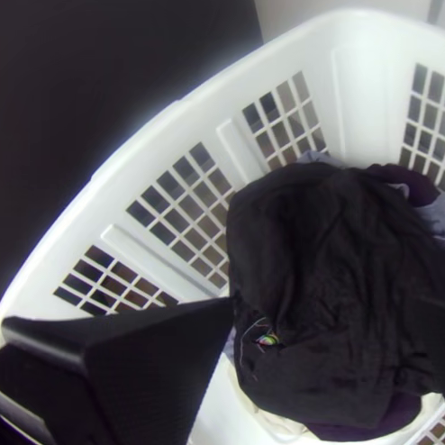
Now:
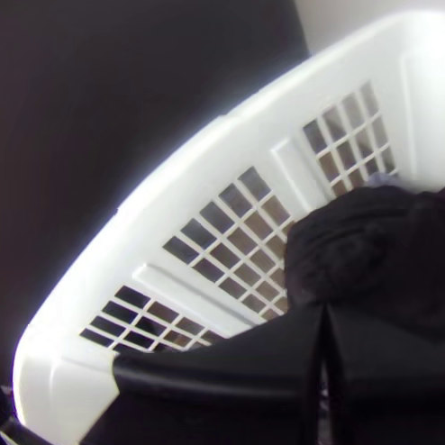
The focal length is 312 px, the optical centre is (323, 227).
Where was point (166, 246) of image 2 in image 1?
[128, 209]
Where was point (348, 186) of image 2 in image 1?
[282, 162]
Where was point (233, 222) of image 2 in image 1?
[184, 190]
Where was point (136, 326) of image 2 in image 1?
[101, 285]
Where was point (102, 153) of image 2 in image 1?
[64, 139]
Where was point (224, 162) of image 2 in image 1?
[177, 138]
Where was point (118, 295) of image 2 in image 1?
[87, 254]
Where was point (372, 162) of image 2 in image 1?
[304, 141]
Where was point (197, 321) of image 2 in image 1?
[153, 282]
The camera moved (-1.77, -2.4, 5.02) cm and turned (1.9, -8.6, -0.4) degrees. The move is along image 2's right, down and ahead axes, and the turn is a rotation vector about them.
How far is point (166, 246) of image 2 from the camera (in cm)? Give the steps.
Same point in image 1: (128, 209)
Lens distortion: too large to triangulate
Estimated depth ≈ 22.8 cm
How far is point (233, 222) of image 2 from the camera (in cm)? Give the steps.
Same point in image 1: (184, 190)
Lens distortion: too large to triangulate
Estimated depth ≈ 25.6 cm
